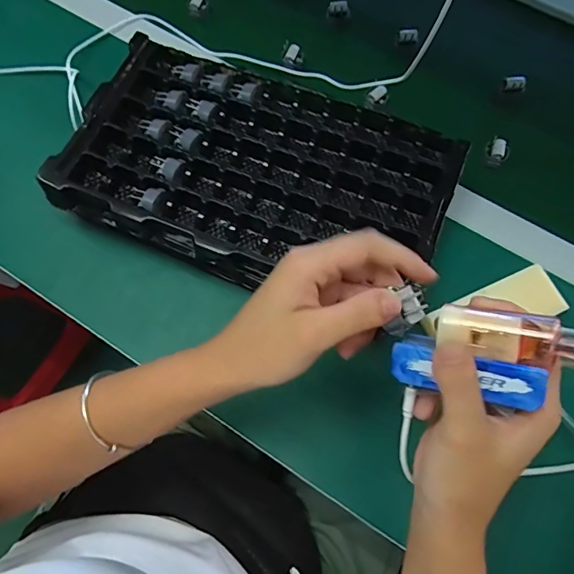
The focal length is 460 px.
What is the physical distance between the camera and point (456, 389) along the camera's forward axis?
243 mm

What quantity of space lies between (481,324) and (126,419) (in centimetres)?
22.2

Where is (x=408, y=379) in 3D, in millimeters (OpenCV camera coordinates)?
(70, 53, 267)

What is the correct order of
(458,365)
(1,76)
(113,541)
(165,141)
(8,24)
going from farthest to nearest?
(8,24) > (1,76) > (165,141) > (113,541) > (458,365)

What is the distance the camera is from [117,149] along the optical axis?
0.473 metres

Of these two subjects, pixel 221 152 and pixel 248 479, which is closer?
pixel 221 152

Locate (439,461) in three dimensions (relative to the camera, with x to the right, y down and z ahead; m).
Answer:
(0.083, 0.095, 0.253)

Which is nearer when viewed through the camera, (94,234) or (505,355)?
(505,355)

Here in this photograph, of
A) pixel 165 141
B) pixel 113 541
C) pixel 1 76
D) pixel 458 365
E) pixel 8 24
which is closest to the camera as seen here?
pixel 458 365

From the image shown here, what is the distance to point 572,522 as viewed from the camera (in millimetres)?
397

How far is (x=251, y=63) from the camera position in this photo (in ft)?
1.762

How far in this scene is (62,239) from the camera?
494 millimetres

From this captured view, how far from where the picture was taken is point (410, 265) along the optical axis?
10.77 inches

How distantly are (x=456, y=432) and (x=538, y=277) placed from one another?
0.831ft

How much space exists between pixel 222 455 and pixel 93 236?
1.050 ft

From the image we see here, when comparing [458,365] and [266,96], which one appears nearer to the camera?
[458,365]

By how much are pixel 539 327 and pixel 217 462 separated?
0.472 m

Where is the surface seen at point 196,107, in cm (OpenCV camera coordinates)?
(-9.1, -18.1, 46.9)

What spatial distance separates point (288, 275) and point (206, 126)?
0.827ft

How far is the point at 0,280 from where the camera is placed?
2.303 feet

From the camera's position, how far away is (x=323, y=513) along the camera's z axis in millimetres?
520

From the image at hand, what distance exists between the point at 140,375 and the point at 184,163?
8.71 inches

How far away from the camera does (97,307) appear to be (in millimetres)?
483
